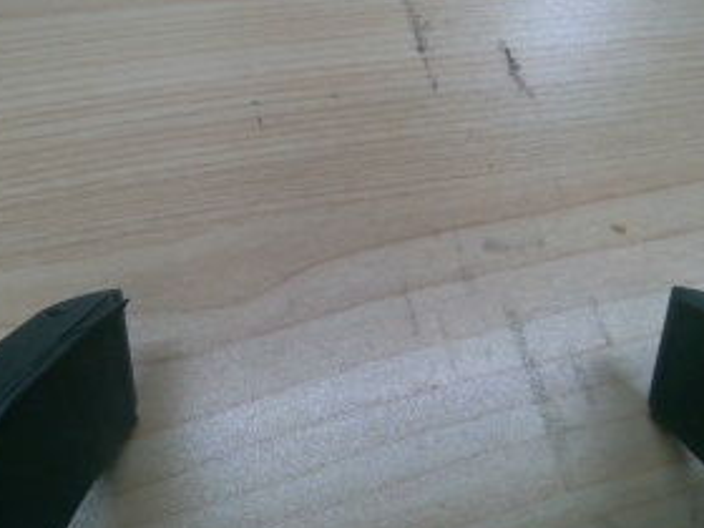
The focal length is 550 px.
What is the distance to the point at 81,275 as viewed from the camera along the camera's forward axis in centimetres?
10.8

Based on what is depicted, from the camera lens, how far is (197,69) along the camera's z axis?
0.14 metres

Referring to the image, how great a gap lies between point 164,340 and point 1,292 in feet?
0.12

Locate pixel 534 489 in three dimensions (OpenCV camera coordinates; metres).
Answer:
(0.030, 0.038, 0.091)

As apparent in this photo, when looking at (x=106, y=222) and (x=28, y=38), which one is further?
(x=28, y=38)

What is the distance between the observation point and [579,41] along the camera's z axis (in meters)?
0.14

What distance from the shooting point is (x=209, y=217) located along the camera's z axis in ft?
0.38

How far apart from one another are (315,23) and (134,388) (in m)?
0.10

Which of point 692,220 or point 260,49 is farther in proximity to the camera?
point 260,49

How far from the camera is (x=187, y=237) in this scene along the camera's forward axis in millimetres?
113

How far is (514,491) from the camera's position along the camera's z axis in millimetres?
91

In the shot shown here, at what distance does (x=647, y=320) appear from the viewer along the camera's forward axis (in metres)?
0.11

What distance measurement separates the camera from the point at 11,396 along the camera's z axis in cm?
5.8

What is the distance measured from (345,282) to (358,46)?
0.221 feet

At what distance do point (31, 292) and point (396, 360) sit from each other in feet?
0.24

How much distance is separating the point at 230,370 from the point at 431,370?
0.04 metres

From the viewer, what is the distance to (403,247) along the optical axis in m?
0.11

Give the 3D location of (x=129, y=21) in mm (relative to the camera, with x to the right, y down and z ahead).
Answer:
(-59, -64, 144)

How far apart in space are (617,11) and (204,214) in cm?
12.1

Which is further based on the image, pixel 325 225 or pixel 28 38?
pixel 28 38

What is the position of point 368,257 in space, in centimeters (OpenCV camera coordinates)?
(0.3, -0.1, 11.1)
